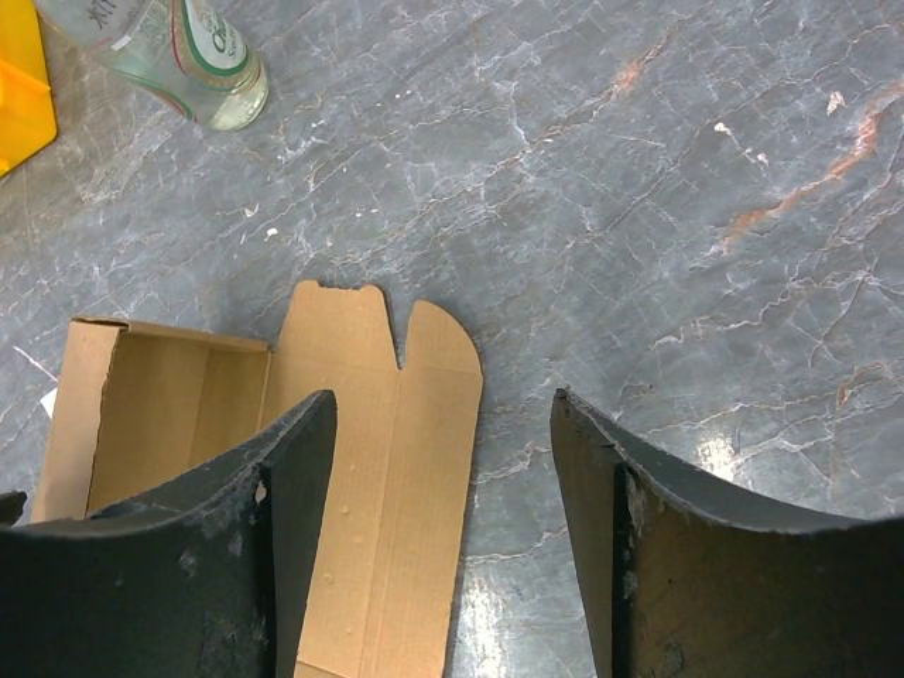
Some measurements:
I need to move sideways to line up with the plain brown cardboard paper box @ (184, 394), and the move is 16.3 cm left.
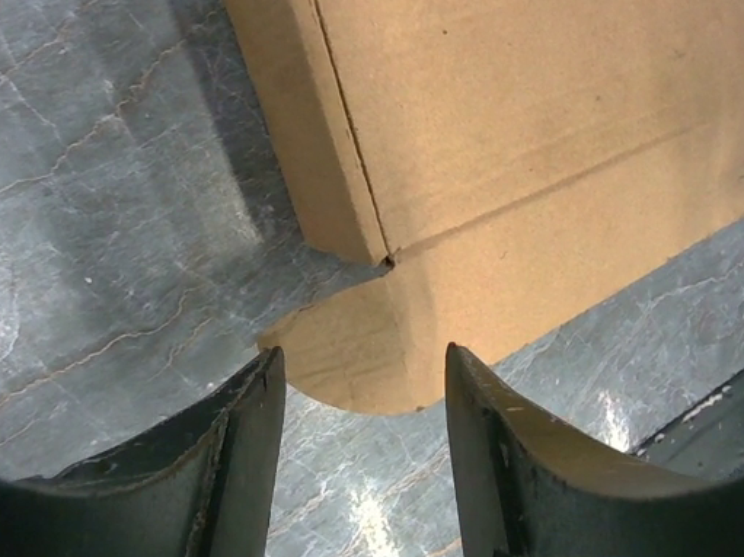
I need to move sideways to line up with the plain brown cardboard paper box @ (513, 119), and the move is 4.2 cm right.
